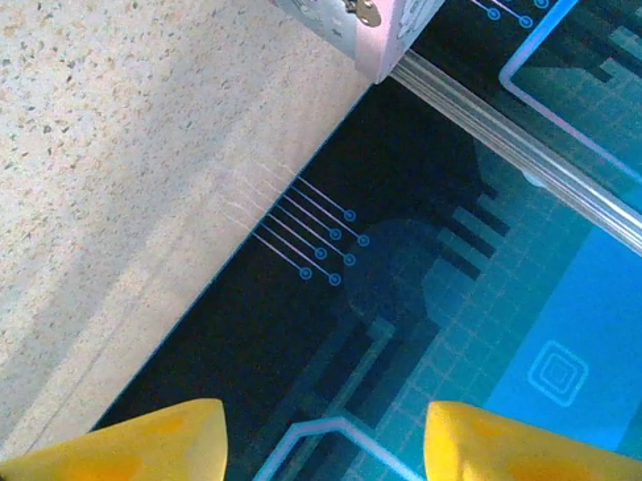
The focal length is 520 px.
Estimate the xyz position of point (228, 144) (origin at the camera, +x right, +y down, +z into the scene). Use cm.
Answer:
(-6.7, -6.9, 37.0)

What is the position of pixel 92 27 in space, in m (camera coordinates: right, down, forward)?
(-0.077, -0.072, 0.170)

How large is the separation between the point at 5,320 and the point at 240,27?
0.621 ft

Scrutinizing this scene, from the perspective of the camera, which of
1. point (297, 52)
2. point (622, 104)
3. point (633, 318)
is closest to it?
point (297, 52)

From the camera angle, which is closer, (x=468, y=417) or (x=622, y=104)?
(x=468, y=417)

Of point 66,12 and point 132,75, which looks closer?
point 66,12

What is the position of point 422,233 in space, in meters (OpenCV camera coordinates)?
(0.154, -0.010, 0.780)

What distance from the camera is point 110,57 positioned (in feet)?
0.617

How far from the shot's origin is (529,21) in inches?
25.00

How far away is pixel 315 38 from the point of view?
385 mm

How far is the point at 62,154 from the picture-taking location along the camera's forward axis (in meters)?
0.202

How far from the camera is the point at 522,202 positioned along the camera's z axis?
80.9 centimetres

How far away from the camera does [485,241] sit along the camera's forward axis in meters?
0.788

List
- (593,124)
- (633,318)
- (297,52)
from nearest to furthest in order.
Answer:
(297,52) < (593,124) < (633,318)

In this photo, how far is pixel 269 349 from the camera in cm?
71.5

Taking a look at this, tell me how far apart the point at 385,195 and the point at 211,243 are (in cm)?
34.3

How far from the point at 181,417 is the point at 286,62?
1.055 feet

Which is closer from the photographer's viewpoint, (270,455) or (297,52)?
(297,52)

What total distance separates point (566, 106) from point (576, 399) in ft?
1.384

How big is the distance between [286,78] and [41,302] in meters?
0.231

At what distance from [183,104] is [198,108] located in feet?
0.067

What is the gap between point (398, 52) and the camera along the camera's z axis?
0.835ft

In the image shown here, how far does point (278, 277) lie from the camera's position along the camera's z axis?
2.427 ft
